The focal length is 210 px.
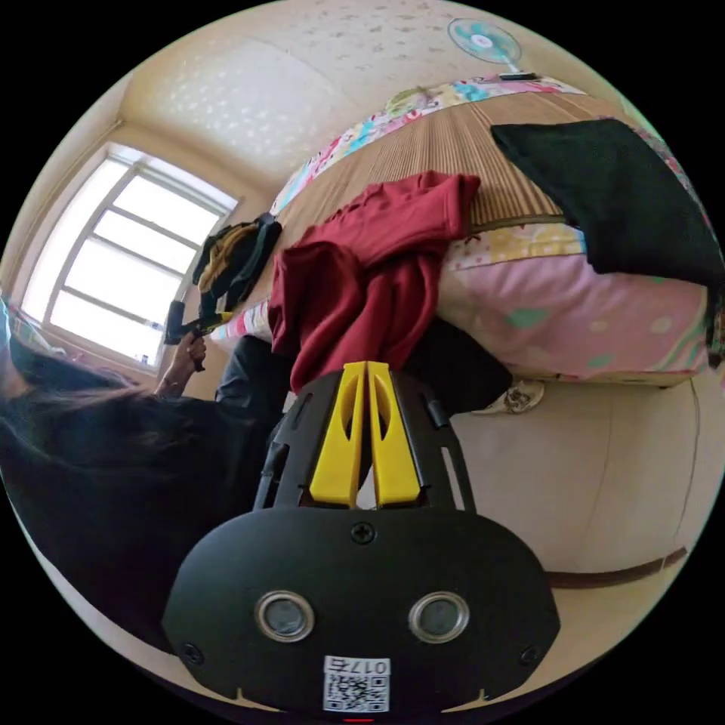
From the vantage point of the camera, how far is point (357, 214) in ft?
1.213

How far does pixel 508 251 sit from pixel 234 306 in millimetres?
1151

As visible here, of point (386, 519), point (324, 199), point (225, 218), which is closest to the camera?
point (386, 519)

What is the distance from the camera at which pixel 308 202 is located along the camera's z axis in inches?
30.69

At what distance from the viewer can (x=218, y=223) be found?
162.4 cm

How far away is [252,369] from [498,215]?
0.737 m

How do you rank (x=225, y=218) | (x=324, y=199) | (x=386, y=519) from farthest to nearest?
(x=225, y=218) → (x=324, y=199) → (x=386, y=519)

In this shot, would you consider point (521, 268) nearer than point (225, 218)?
Yes

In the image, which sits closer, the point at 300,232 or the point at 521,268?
the point at 521,268

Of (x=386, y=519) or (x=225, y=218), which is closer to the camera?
(x=386, y=519)

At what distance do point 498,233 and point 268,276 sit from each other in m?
0.768

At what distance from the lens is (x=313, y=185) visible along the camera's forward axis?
0.863 meters

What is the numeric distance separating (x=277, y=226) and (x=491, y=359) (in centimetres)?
106.4

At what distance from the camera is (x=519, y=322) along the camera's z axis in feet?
0.853

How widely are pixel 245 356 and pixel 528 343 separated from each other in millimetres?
791

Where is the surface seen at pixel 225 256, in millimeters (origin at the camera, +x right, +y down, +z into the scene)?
(-578, -473, 704)

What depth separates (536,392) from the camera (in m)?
0.560

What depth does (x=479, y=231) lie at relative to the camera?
0.231 meters

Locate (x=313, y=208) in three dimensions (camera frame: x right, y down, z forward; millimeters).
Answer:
(-197, -638, 685)

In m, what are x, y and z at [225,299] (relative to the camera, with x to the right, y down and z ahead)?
(-0.707, -0.359, 0.920)

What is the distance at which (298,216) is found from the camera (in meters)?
0.779

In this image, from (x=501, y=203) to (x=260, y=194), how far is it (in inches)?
104.60

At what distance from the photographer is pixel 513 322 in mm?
266
